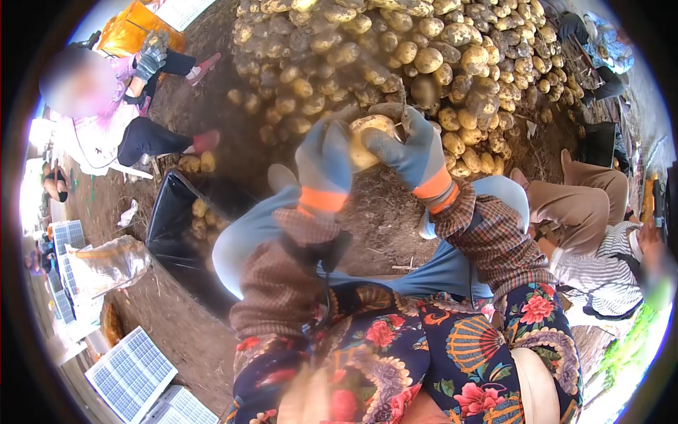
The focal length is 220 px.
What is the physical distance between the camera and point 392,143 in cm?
23.4

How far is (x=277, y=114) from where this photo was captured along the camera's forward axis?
2.317ft

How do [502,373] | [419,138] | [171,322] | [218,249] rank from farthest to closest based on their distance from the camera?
[171,322] > [218,249] > [419,138] > [502,373]

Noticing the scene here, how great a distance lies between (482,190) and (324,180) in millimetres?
278

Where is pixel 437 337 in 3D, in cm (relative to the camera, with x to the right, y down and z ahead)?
(10.6, 14.9, 22.3)

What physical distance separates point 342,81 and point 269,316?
2.346ft

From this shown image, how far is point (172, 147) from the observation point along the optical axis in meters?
0.616

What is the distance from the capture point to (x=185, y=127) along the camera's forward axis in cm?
74.9

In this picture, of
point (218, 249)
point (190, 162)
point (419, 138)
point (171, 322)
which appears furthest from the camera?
point (171, 322)

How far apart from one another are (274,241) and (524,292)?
375 millimetres

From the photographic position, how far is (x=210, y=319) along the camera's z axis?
33.35 inches

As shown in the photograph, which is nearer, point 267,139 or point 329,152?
point 329,152

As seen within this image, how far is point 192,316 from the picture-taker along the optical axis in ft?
2.861

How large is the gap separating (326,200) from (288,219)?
5.4 centimetres

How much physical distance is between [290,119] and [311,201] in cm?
58.5

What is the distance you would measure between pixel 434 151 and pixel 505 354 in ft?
0.826

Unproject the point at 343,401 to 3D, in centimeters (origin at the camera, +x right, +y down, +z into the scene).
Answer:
(-0.7, 17.0, 14.7)

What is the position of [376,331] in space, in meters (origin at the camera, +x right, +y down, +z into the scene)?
(0.031, 0.143, 0.245)

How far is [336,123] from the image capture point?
24.4 centimetres

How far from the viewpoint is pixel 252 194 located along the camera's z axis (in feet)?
2.510

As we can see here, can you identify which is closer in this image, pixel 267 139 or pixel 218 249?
pixel 218 249

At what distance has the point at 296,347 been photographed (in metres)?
0.252

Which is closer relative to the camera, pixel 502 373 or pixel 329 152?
pixel 502 373
